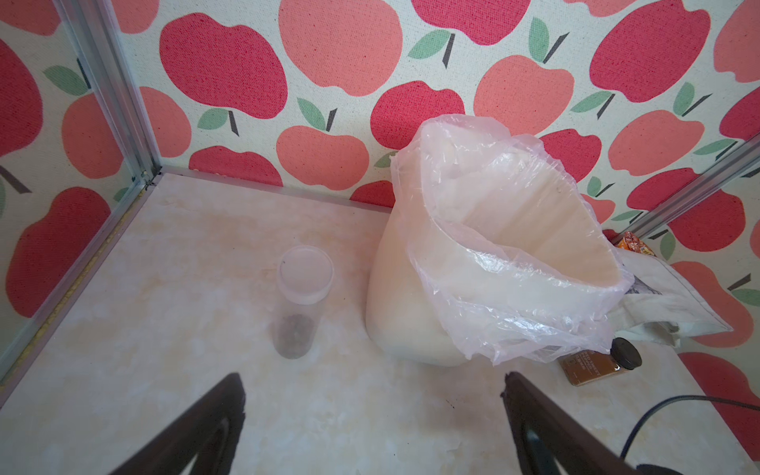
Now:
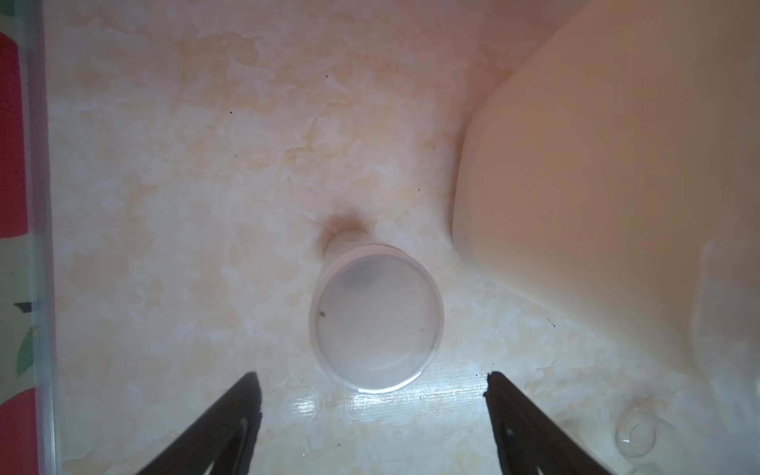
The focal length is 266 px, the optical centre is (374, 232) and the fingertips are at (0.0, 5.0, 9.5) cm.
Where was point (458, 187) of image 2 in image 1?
[367, 294]
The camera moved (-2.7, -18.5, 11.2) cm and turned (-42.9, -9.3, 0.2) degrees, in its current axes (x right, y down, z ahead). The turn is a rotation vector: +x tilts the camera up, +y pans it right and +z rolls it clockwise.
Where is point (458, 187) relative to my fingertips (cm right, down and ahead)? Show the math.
In image 1: (367, 294)
Lens distortion: small, but non-square pixels can throw off triangulation
Estimated depth ≈ 27.1 cm
Right of the camera ≈ 8.5 cm
Down from the camera ≈ -4.3 cm
Offset = (right, down, depth) - fingertips = (8.5, -4.3, 27.1) - (0.0, 5.0, 9.5) = (8.5, -9.3, 17.6) cm
Between the fingers? no
